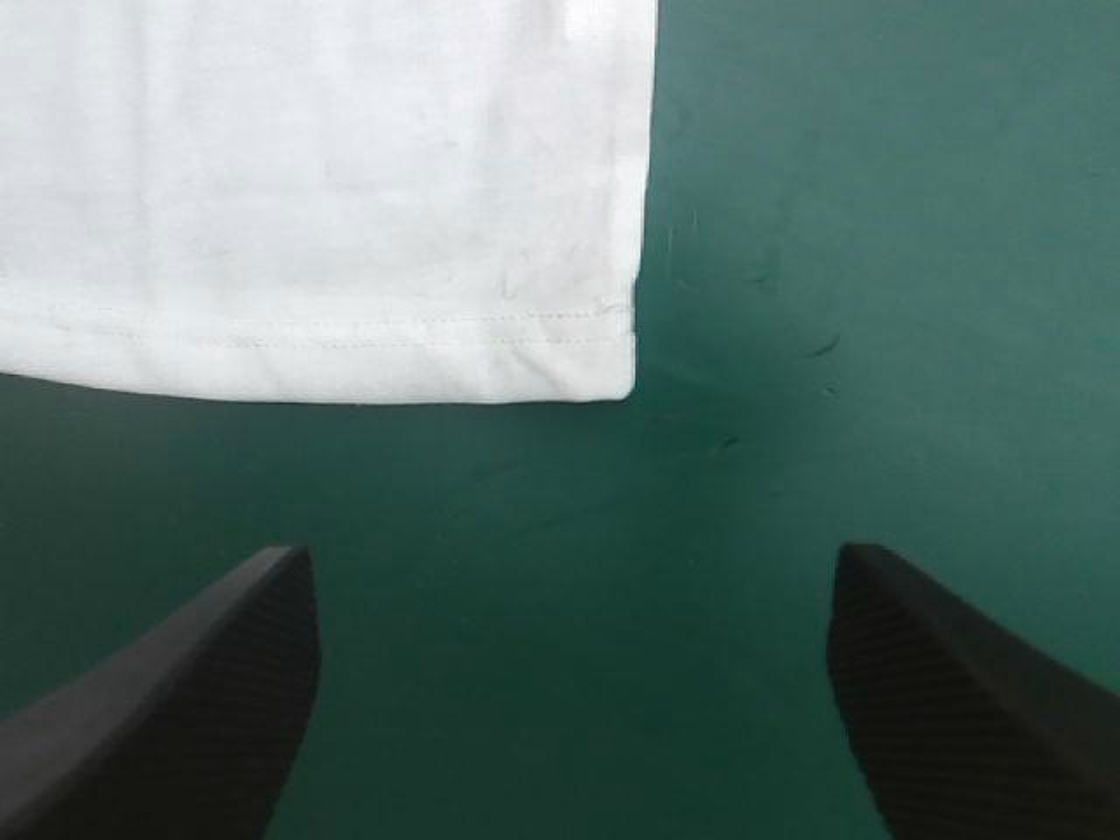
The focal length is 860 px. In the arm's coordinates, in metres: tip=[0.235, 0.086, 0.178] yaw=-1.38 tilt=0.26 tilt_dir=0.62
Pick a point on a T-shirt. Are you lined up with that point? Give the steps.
T-shirt: pixel (315, 174)
Spot straight below the gripper: (606, 457)
Error right in the picture ≈ -0.074 m
Error up in the picture ≈ 0.069 m
Picture right, in the arm's axes = (cos(yaw), sin(yaw)) = (cos(-1.38), sin(-1.38)) = (0.190, -0.982)
Picture up, in the arm's axes = (-sin(yaw), cos(yaw)) = (0.982, 0.190)
Move = error right · picture right + error up · picture up = -0.074 · (0.190, -0.982) + 0.069 · (0.982, 0.190) = (0.054, 0.086) m
Target = tip + move = (0.235, 0.086) + (0.054, 0.086) = (0.289, 0.172) m
Distance to move = √(0.054² + 0.086²) = 0.102 m
Lined up (within 0.02 m)? 0.102 ≥ 0.02, so no
